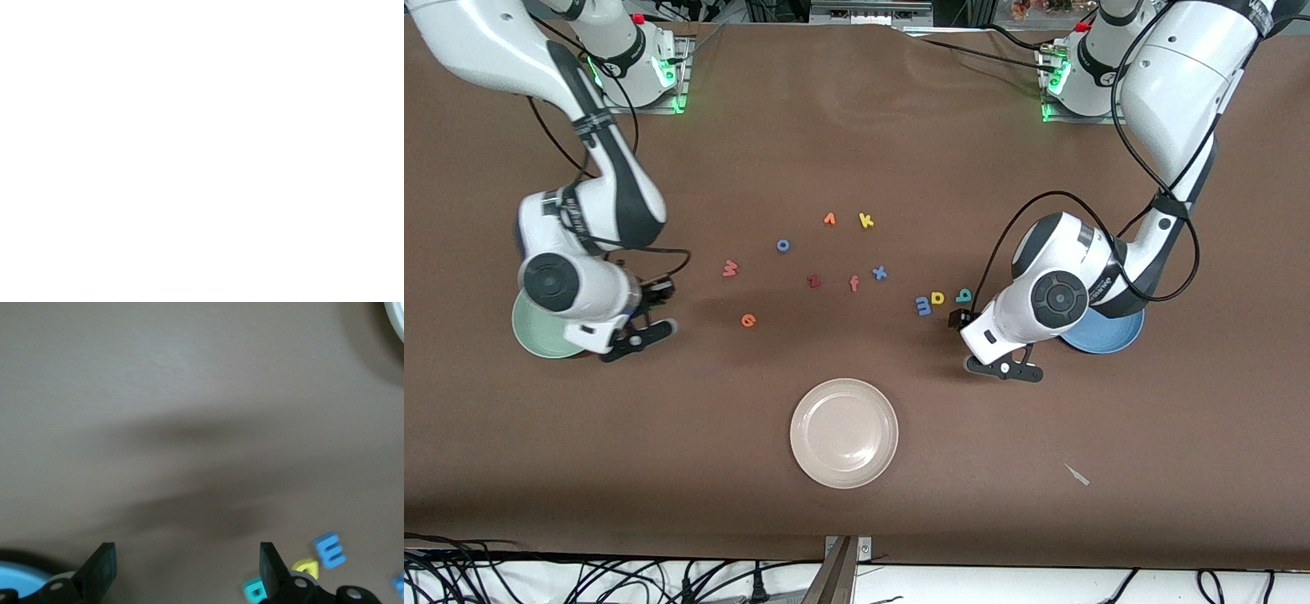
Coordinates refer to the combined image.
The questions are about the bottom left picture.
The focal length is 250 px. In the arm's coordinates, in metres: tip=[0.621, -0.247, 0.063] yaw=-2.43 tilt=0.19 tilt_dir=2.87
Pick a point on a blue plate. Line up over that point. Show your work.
Blue plate: pixel (19, 581)
Going straight down, the gripper lands at: (184, 503)
Error right in the image ≈ -0.153 m
Error up in the image ≈ -0.061 m
Image right, in the arm's axes = (cos(yaw), sin(yaw)) = (cos(-2.43), sin(-2.43)) = (-0.757, -0.653)
Image up, in the arm's axes = (-sin(yaw), cos(yaw)) = (0.653, -0.757)
Move = error right · image right + error up · image up = -0.153 · (-0.757, -0.653) + (-0.061) · (0.653, -0.757) = (0.076, 0.146) m
Goal = tip + move = (0.621, -0.247) + (0.076, 0.146) = (0.697, -0.101) m
Length of the move = √(0.076² + 0.146²) = 0.165 m
Already lined up (within 0.02 m)? 0.165 ≥ 0.02, so no
